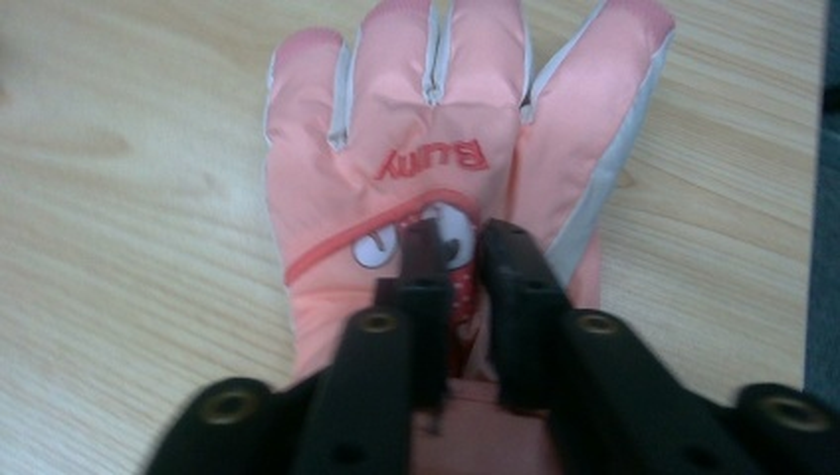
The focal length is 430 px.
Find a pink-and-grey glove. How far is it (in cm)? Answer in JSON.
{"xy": [419, 131], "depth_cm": 10.8}
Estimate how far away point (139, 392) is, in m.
0.114
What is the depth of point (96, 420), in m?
0.111
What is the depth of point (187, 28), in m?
0.166
